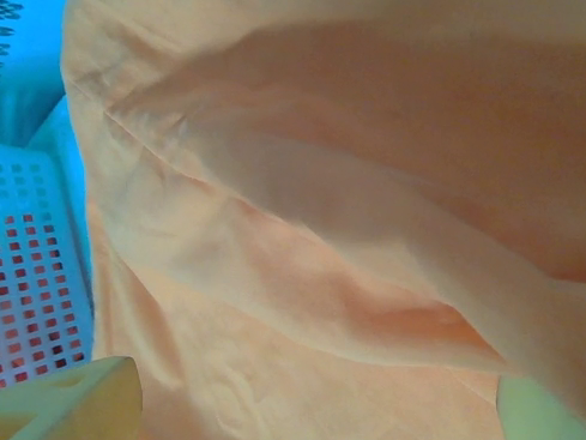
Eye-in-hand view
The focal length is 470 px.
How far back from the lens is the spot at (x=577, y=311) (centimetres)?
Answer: 7.8 cm
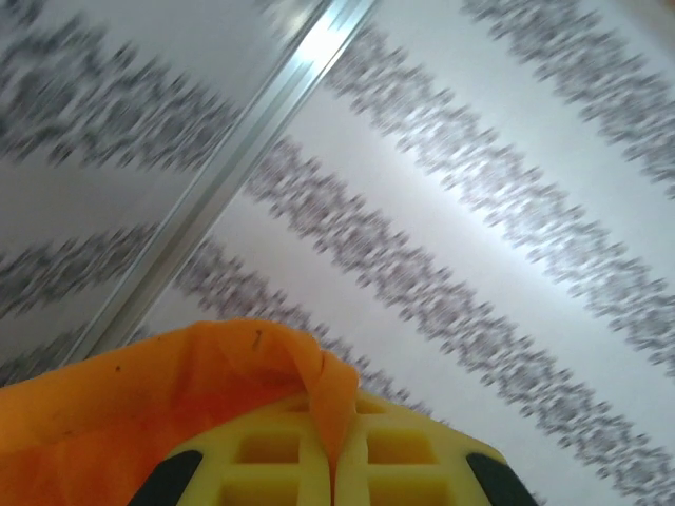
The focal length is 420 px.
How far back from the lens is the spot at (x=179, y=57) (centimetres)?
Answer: 24.2 cm
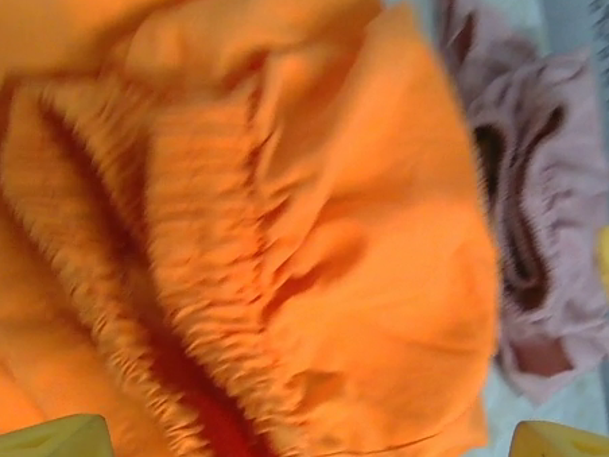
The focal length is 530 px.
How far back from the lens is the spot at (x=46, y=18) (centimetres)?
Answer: 17.1 cm
